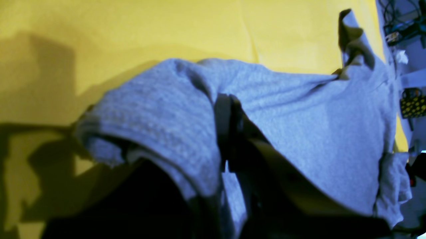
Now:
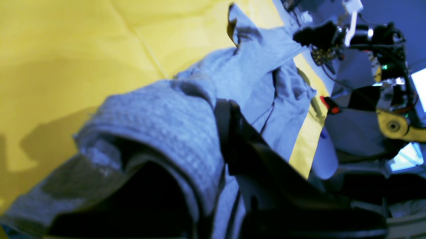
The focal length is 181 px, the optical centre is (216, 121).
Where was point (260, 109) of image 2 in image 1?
[356, 181]
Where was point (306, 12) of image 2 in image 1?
[403, 51]
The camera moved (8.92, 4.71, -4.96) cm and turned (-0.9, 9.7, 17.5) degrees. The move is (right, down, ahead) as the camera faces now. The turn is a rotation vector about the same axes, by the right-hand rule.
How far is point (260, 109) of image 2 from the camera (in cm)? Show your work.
In image 1: (356, 181)
Lens distortion: small
Corrected for the turn = (356, 181) rotated by (0.9, -9.7, -17.5) degrees = (322, 136)
Parallax in x = 322 − 260 = 62 px
Pixels from centre = 322 − 216 = 106 px
Depth = (focal length × move right − pixels from centre × move ahead) / parallax = (181 × 8.92 − 106 × (-4.96)) / 62 = (1614.52 − (-525.76)) / 62 = 2140.28 / 62 = 34.5 cm
